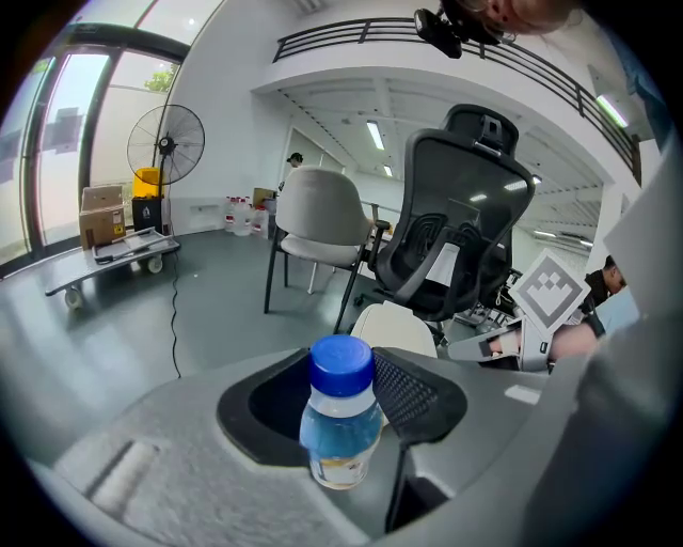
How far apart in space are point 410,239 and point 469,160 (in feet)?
1.230

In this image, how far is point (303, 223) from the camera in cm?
59.9

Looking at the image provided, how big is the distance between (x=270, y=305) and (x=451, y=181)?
112.5 centimetres

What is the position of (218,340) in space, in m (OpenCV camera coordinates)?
(-0.586, 0.330, 0.627)

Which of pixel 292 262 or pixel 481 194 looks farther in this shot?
pixel 292 262

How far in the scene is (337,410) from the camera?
0.094m

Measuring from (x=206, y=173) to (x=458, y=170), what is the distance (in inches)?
113.41

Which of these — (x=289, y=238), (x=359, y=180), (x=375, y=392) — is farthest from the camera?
(x=359, y=180)

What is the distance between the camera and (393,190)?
4926 millimetres

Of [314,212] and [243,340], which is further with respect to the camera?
[243,340]

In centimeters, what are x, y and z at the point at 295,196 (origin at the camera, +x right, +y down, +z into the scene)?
(-16.9, -27.6, 54.9)

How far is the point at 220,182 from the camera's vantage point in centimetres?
197.5

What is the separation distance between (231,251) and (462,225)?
1.972 m

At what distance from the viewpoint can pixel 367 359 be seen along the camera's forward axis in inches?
3.84

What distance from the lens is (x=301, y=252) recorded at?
2.496ft

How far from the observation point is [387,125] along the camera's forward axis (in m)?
2.640

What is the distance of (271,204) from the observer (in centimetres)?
285.1

